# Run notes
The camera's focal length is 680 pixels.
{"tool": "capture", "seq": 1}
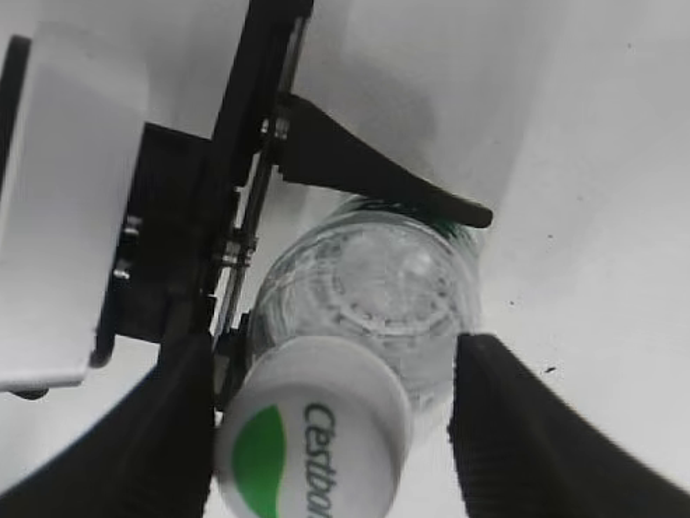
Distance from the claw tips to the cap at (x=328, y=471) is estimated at 20 mm.
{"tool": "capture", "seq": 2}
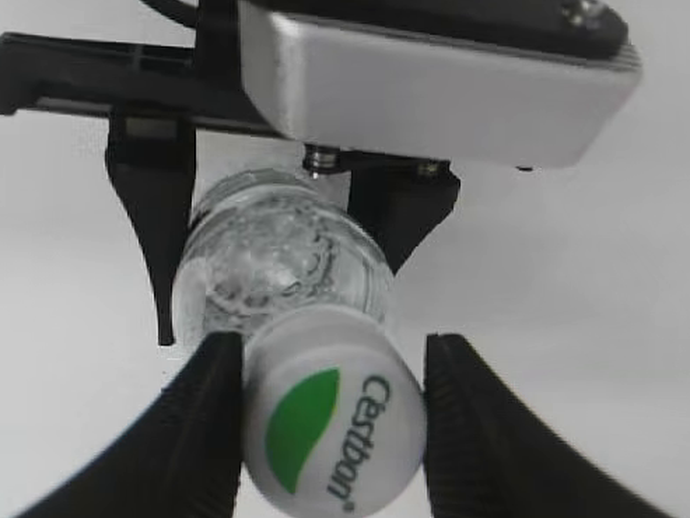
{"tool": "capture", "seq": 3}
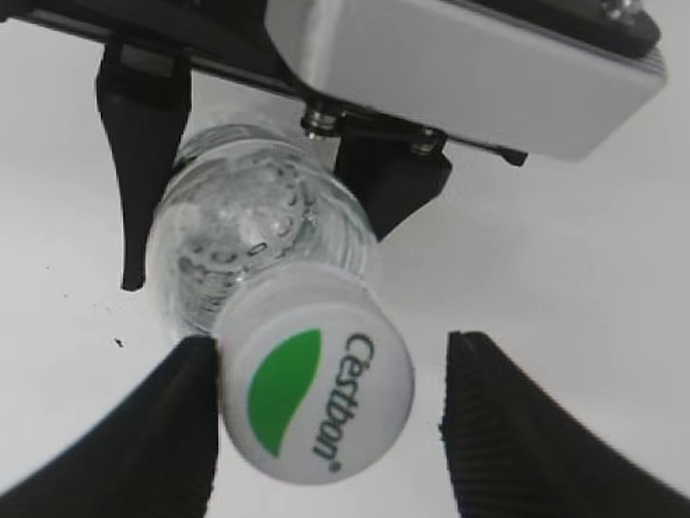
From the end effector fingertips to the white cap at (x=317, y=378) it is 21 mm.
